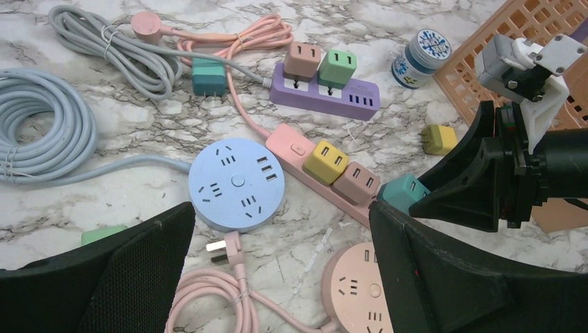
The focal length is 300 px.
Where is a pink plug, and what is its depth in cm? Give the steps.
Location: (150, 30)
Opposite edges: (140, 39), (159, 18)
Size in the image = √((159 − 140)² + (39 − 18)²) = 28 px
Physical size ≈ 3.7 cm
Depth = focal length × physical size / size in the image = 300 × 3.7 / 28 = 39.6 cm
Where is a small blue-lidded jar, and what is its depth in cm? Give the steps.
Location: (425, 55)
Opposite edges: (406, 46), (434, 72)
Size in the image = √((434 − 406)² + (72 − 46)²) = 38 px
Physical size ≈ 6.0 cm
Depth = focal length × physical size / size in the image = 300 × 6.0 / 38 = 47.4 cm
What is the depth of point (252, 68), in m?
0.437
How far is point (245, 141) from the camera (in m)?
0.359
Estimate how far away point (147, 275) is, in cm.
9.9
